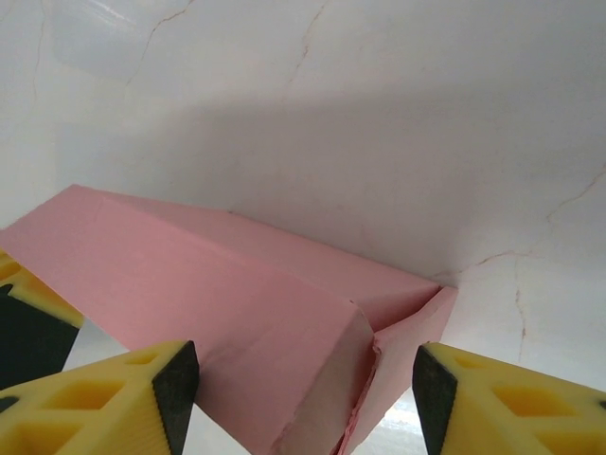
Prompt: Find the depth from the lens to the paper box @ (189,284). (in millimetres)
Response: Around 116 mm.

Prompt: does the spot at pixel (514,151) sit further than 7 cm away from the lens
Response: Yes.

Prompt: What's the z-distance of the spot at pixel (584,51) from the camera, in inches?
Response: Around 6 in.

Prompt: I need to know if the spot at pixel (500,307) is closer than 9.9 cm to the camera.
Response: No.

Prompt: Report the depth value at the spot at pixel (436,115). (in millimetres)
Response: Around 181 mm.

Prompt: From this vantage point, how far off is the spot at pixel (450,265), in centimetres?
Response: Around 18 cm.

